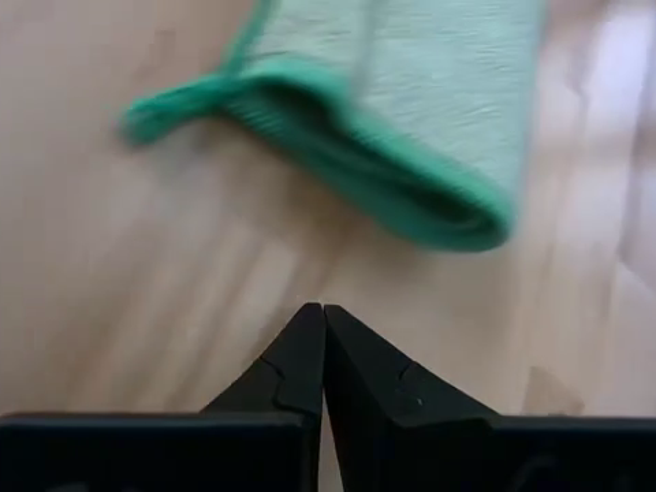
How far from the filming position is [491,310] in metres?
0.156

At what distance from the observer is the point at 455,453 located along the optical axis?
0.138 feet

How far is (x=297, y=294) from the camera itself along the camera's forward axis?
0.114 metres

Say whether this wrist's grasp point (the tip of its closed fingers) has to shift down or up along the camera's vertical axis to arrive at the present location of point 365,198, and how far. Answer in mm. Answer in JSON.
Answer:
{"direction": "up", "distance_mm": 33}

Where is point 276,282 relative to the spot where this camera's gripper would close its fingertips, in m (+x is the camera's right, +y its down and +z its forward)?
(-0.013, -0.011, 0.002)

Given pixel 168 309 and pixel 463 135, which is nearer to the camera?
pixel 168 309

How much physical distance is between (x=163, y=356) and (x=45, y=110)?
2.28 inches

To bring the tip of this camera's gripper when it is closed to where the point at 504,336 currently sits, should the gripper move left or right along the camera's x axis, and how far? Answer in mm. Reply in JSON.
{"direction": "right", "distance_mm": 60}

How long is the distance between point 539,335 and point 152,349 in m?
0.137

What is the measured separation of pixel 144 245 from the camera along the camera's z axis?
0.310ft

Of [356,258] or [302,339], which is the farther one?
[356,258]

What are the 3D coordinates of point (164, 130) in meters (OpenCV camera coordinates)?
(-0.039, -0.028, 0.103)

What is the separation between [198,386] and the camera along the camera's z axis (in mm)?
95

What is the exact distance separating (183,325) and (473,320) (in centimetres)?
9.6

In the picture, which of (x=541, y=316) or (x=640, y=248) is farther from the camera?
(x=640, y=248)

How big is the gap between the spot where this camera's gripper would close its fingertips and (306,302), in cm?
0.8

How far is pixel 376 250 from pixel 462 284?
0.120 feet

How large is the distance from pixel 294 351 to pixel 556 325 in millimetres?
135

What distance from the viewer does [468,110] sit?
0.407 ft

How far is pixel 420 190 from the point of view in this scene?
0.401ft

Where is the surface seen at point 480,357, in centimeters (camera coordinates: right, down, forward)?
(4.9, 3.6, 14.9)

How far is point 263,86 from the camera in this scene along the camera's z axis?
109 millimetres

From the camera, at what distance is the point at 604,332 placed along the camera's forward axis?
192 millimetres

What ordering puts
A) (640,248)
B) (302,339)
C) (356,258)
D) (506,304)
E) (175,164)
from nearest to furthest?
(302,339) → (175,164) → (356,258) → (506,304) → (640,248)

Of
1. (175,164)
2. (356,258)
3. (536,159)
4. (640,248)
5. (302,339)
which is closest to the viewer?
(302,339)

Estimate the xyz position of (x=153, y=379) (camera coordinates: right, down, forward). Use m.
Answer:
(-0.037, 0.028, 0.090)
